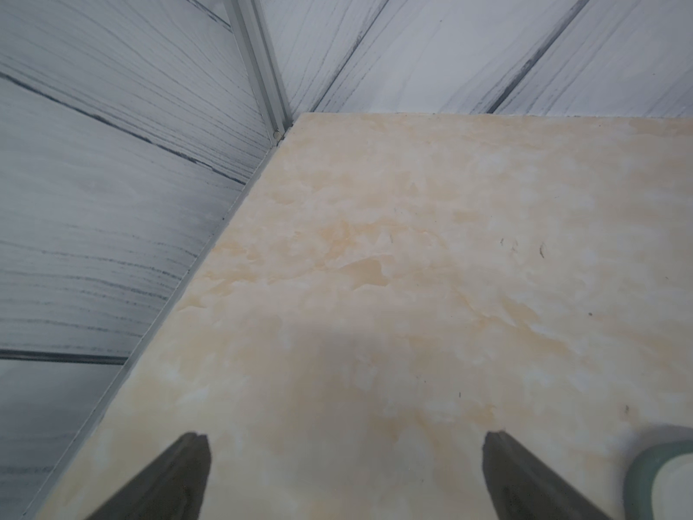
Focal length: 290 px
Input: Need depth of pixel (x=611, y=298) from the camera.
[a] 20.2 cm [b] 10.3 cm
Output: [a]
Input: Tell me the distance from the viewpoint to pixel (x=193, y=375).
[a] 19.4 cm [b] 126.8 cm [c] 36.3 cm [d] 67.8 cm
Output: [a]
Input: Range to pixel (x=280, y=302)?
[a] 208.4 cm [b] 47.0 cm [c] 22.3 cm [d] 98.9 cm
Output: [c]
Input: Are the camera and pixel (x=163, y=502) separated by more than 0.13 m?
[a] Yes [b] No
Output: [b]
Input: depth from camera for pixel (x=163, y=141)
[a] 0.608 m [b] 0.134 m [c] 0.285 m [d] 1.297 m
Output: [c]
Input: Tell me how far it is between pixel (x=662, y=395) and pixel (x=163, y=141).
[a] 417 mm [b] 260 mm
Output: [a]
